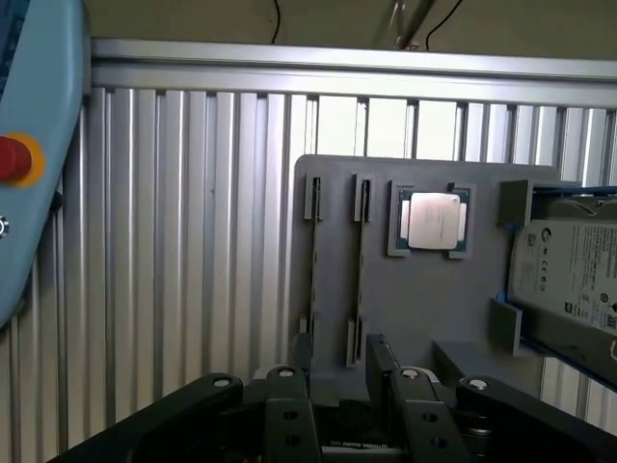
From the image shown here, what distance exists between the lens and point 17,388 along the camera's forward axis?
314 millimetres

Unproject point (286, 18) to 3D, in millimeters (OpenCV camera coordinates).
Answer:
(-61, -638, 1107)

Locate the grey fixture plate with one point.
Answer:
(424,300)

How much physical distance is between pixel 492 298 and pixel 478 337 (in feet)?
0.11

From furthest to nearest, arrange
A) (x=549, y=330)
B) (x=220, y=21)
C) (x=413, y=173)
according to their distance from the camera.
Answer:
(x=220, y=21) → (x=413, y=173) → (x=549, y=330)

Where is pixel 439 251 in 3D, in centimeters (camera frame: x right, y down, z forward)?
(10.4, 1.2, 29.9)

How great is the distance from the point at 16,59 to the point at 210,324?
0.23 metres

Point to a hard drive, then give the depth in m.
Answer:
[569, 265], 0.231 m

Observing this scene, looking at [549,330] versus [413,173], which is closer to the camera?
[549,330]

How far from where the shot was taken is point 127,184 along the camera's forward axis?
303 mm

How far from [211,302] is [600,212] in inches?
10.62

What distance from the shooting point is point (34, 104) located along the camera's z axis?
0.25 m

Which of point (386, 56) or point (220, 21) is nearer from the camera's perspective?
point (386, 56)

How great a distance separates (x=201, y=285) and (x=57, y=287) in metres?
0.12

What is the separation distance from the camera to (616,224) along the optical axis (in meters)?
0.20

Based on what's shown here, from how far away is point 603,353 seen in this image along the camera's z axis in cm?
20.4

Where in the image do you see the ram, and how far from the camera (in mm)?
[359, 271], 300 mm

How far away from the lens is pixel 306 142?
30.3 centimetres

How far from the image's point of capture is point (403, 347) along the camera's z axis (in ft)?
1.00

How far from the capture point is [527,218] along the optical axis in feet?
0.85

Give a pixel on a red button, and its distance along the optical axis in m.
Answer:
(19, 159), 0.245 m

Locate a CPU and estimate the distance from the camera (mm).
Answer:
(433, 220), 284 mm
